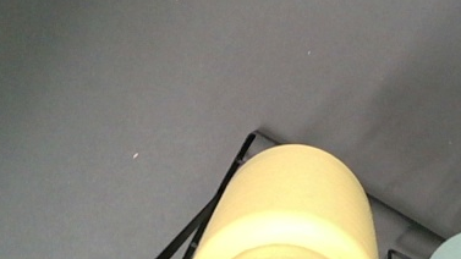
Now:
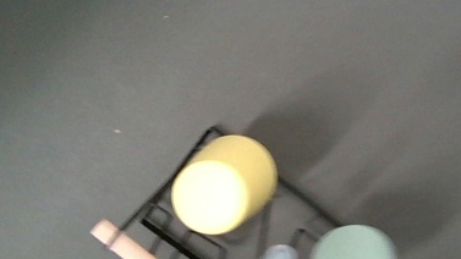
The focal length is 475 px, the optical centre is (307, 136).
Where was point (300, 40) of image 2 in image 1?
[353, 1]
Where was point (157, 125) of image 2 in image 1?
[185, 140]
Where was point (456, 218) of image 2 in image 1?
out of view
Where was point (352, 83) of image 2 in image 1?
[430, 46]
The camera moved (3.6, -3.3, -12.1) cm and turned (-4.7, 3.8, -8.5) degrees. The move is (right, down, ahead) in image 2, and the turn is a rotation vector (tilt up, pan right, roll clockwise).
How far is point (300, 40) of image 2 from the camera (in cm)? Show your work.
In image 1: (353, 1)
Lens distortion: small
Without the rotation = (353, 1) rotated by (4.7, -3.8, 8.5) degrees = (345, -35)
Shift in y = -35 - 40 = -75 px
Pixels from centre = -35 - 136 = -171 px
Depth = (focal length · move down - pixels from centre · move ahead) / shift = (475 · (-3.3) - (-171) · (-12.1)) / (-75) = (-1567.5 - 2069.1) / (-75) = -3636.6 / (-75) = 48.5 cm
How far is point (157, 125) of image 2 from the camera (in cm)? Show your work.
In image 1: (185, 140)
Lens distortion: small
Without the rotation = (185, 140) rotated by (4.7, -3.8, 8.5) degrees = (154, 80)
Shift in y = 80 - 125 = -45 px
Pixels from centre = 80 - 136 = -56 px
Depth = (focal length · move down - pixels from centre · move ahead) / shift = (475 · (-3.3) - (-56) · (-12.1)) / (-45) = (-1567.5 - 677.6) / (-45) = -2245.1 / (-45) = 49.9 cm
